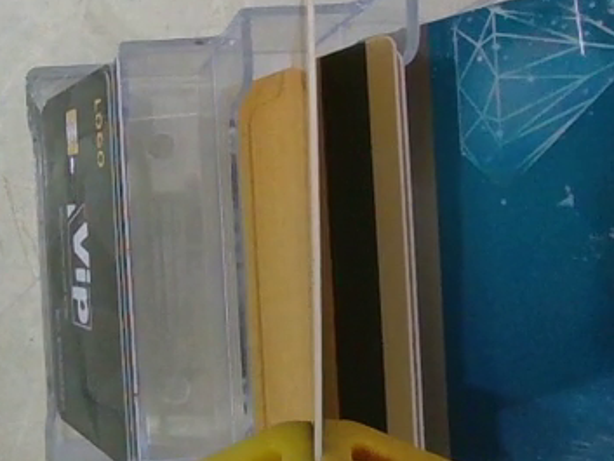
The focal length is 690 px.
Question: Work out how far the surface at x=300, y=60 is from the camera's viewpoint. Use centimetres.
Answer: about 12.6 cm

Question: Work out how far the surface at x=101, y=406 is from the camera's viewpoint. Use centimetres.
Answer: about 15.6 cm

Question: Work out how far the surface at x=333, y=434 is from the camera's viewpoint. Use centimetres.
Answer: about 8.7 cm

